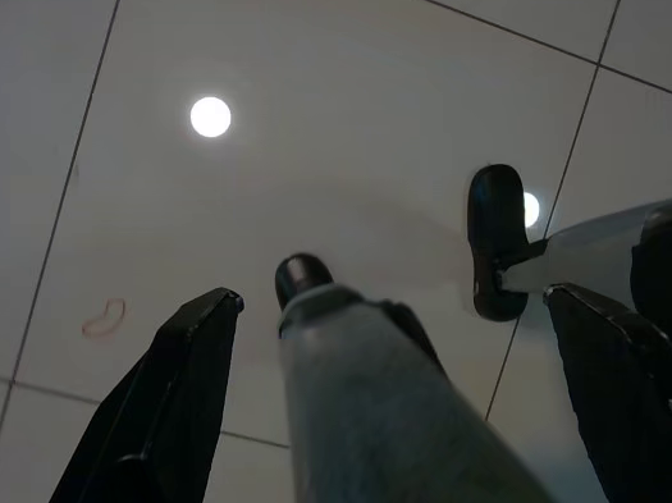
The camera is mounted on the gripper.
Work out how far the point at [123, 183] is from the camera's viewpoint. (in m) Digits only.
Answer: 0.610
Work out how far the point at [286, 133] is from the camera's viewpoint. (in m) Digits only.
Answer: 0.626
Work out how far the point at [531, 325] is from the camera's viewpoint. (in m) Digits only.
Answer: 0.684
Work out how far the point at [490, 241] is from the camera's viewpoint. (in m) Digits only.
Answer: 0.605
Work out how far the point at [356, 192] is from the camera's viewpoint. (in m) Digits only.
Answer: 0.638
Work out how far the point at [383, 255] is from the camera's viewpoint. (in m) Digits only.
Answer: 0.645
